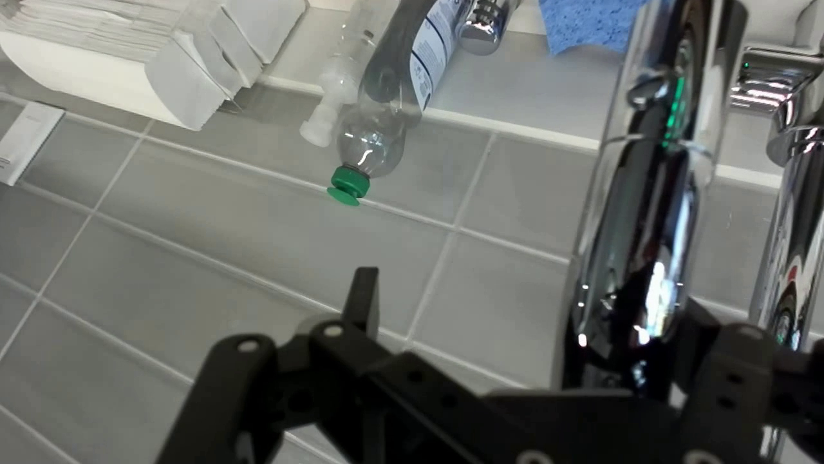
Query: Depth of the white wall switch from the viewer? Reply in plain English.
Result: Its depth is about 611 millimeters.
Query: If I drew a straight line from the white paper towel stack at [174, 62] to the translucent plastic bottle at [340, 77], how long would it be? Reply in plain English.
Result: About 155 millimeters, straight-line.
